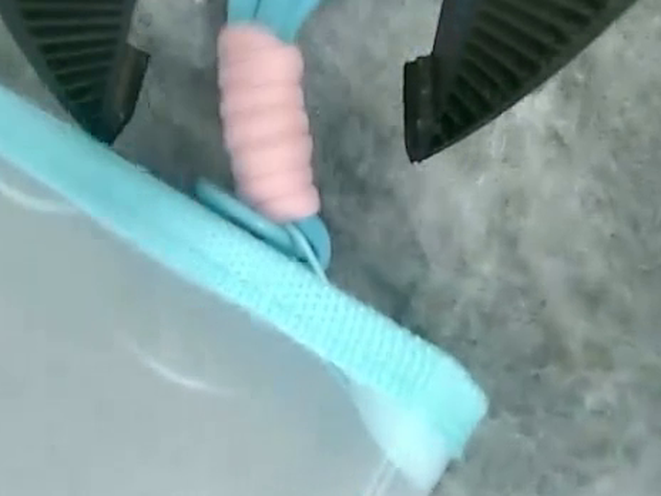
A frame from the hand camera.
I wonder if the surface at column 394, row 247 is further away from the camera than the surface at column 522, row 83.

yes

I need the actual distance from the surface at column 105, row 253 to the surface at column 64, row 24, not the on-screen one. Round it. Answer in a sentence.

The distance is about 5 cm.

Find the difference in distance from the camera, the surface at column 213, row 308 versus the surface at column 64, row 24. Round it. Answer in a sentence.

Depth difference is 3 cm.

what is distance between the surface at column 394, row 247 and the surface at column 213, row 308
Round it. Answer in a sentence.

That's roughly 4 cm.

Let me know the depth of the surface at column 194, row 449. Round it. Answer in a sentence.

The camera is 12 cm from the surface at column 194, row 449.

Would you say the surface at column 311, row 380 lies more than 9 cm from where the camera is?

yes

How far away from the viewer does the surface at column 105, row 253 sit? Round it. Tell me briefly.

Approximately 13 cm.

